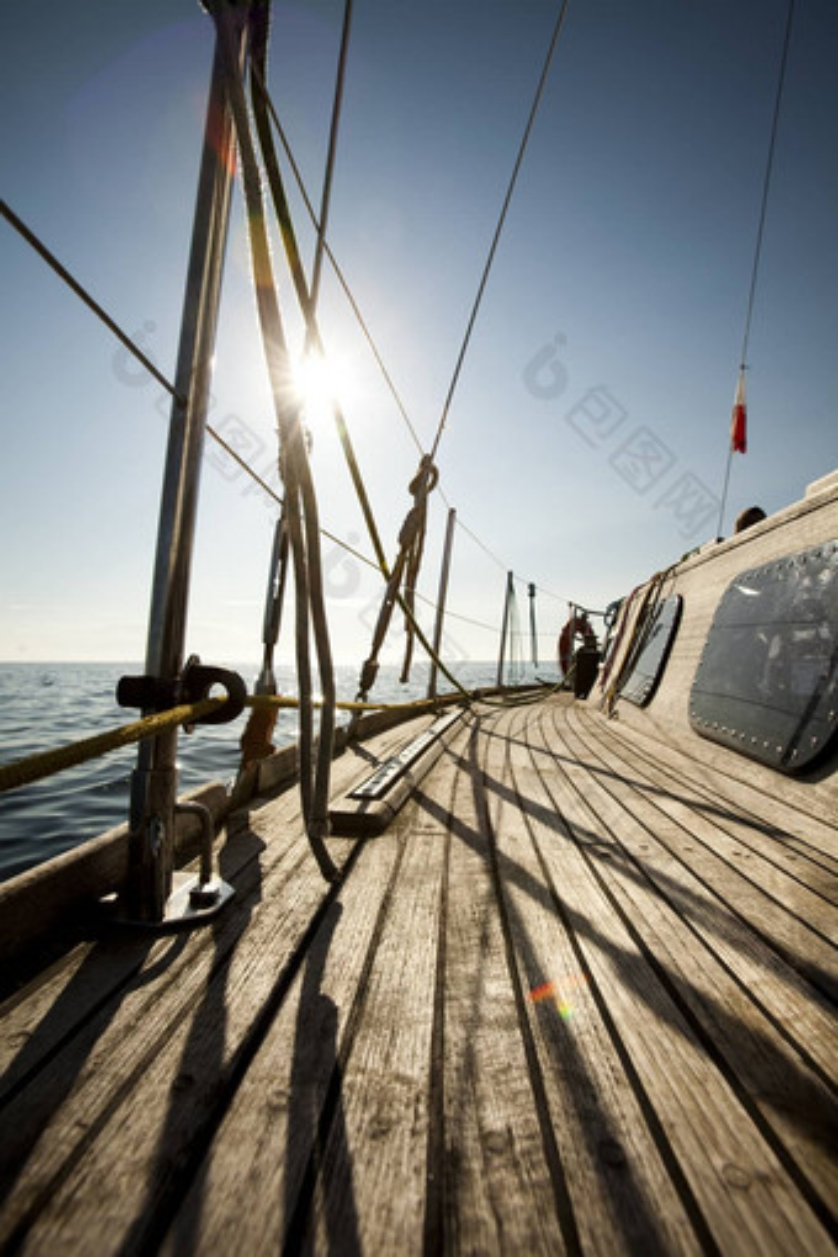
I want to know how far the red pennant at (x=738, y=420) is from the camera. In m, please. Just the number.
3.15
